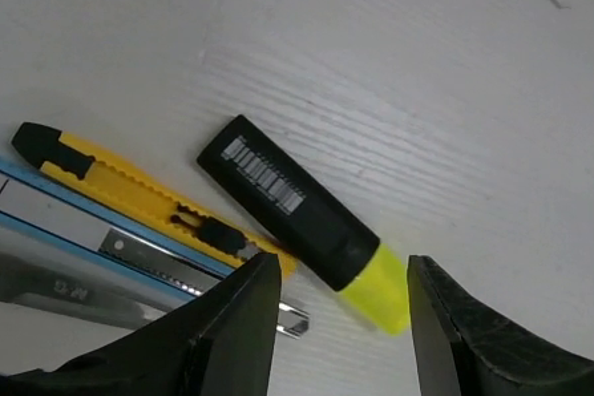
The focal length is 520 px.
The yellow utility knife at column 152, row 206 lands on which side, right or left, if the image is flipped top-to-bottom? left
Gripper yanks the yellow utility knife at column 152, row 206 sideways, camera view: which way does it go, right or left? right
